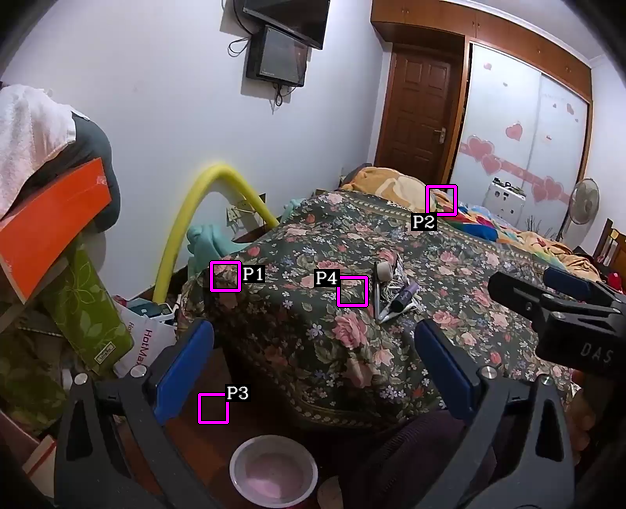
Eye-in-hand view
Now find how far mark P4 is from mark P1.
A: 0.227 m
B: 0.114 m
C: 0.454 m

A

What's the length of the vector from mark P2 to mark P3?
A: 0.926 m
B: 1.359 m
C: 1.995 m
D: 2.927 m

B

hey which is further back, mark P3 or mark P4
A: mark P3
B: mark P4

A

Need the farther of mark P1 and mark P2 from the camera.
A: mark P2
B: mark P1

A

